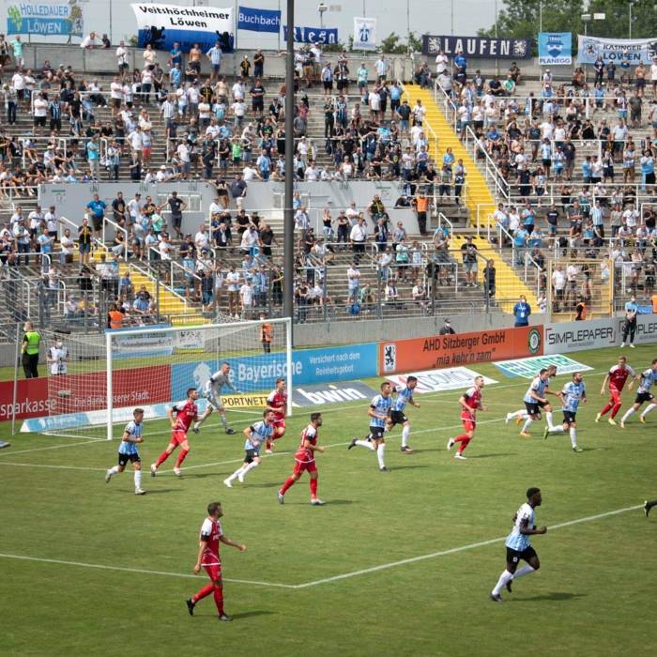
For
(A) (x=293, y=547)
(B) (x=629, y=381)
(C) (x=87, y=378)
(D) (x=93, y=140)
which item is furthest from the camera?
(D) (x=93, y=140)

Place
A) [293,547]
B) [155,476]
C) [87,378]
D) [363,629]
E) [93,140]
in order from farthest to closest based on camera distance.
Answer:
[93,140], [87,378], [155,476], [293,547], [363,629]

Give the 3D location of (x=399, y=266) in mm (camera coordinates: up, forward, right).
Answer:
(2359, 54750, 2678)

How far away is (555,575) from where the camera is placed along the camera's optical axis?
2280 centimetres

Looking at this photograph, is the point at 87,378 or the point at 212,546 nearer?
the point at 212,546

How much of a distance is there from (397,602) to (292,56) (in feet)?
73.0

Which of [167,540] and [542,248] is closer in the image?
[167,540]

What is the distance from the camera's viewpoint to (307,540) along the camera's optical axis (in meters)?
25.3

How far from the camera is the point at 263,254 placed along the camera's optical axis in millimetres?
54469

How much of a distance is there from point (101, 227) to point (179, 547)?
29669 mm

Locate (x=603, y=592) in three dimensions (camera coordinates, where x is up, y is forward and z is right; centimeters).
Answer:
(-395, 2167, 412)

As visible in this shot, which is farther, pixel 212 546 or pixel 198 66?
pixel 198 66

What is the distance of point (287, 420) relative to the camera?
40.0 metres

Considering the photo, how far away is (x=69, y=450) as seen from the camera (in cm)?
3519

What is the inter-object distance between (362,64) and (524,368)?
2575 cm

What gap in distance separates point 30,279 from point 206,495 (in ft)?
63.5

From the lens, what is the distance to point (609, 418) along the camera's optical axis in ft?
130

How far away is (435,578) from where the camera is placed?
22609 millimetres

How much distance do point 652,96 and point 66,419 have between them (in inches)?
1818

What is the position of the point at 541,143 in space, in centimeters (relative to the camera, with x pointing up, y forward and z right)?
(860, 6719, 986)

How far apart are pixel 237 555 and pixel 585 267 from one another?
35.2 m

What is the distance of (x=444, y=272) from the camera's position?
56.1m

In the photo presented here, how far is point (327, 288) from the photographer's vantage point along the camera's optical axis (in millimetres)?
53406
